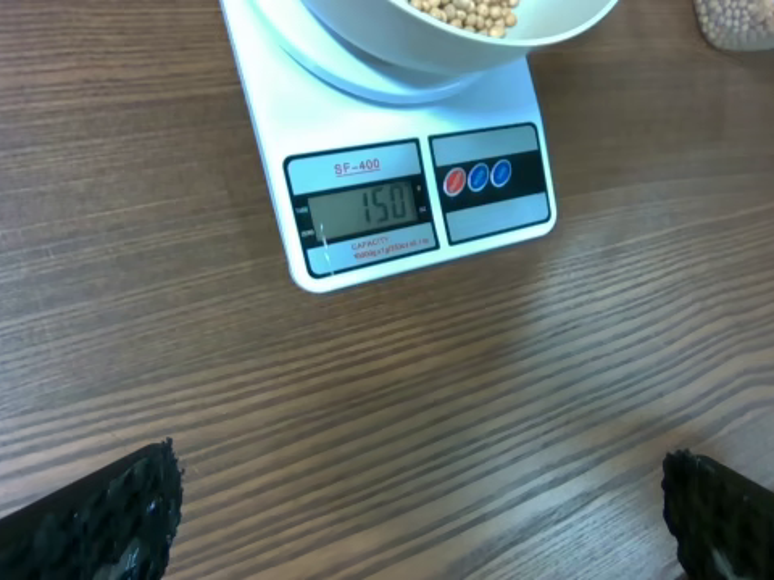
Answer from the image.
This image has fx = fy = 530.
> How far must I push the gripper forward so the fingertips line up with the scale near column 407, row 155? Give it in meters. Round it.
0.19 m
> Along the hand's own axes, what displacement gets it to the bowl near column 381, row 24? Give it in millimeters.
19 mm left, 76 mm up, 136 mm forward
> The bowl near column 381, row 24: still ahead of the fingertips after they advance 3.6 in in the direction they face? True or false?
true
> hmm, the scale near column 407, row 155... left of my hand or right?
left
